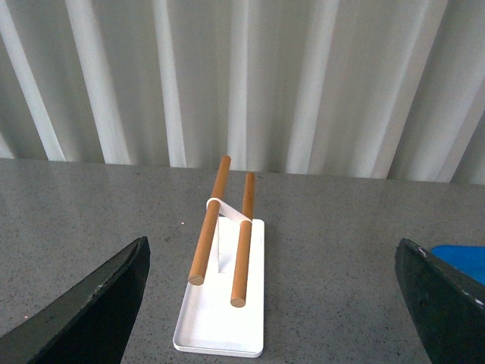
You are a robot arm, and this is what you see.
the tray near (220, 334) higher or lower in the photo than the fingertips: lower
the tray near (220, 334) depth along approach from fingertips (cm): 14.8
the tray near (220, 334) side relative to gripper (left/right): left
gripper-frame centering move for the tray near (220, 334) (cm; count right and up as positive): (-3.4, -26.6)
